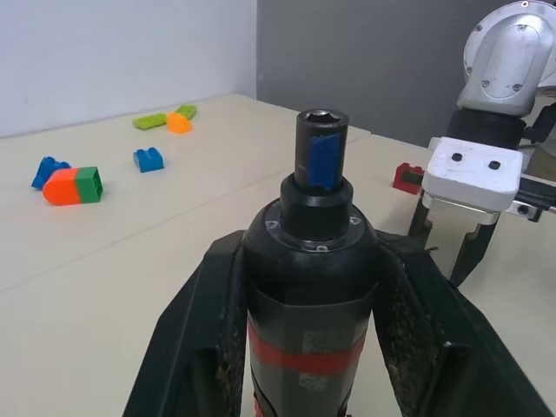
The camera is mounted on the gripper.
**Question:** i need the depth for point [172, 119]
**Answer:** 57.5 cm

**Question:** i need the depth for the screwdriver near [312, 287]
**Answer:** 7.1 cm

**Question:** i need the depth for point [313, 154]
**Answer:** 6.9 cm

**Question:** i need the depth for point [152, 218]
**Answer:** 34.9 cm

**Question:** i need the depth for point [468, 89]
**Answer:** 23.4 cm

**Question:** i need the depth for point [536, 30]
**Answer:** 20.5 cm

